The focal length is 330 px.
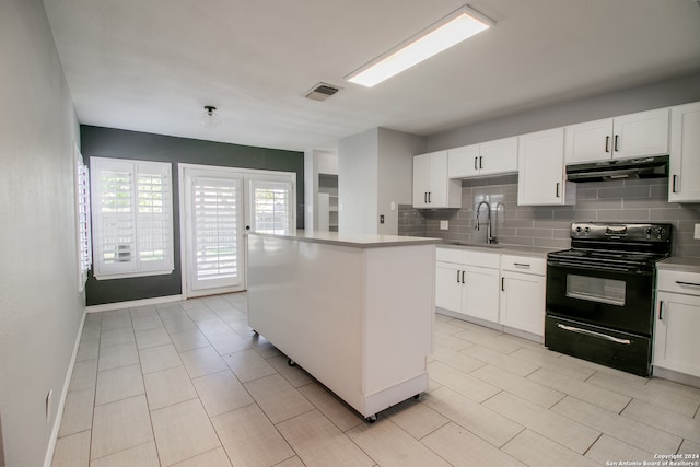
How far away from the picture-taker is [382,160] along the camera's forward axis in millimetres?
4422

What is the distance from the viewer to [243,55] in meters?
2.43

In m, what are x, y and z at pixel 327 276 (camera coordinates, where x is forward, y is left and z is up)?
(2.21, 0.15, -0.29)

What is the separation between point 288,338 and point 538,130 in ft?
11.1

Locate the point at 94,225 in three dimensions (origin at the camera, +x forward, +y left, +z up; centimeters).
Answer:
(426, 332, 10)

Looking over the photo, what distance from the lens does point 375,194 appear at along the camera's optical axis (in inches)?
175

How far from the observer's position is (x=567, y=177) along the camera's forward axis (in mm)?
3195

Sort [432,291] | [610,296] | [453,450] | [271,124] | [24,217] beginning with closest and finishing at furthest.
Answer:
[24,217] → [453,450] → [432,291] → [610,296] → [271,124]

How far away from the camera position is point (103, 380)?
2.52 meters

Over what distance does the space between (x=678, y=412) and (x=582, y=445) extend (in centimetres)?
87

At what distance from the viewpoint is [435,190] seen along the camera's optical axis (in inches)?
175

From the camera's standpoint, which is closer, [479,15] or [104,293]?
[479,15]

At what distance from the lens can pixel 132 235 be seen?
4.52 metres

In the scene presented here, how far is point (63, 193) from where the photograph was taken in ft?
8.49

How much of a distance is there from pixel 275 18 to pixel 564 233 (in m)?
3.37

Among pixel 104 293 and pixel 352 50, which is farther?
pixel 104 293

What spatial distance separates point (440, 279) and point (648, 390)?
2.06m

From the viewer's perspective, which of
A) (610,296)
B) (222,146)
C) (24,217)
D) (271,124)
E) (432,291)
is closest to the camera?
(24,217)

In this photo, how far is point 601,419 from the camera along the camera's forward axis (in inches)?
79.3

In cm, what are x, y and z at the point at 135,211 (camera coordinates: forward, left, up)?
(452, 296, 30)

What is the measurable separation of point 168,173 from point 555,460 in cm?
523

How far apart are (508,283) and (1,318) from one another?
361 centimetres

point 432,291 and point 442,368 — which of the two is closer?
point 432,291
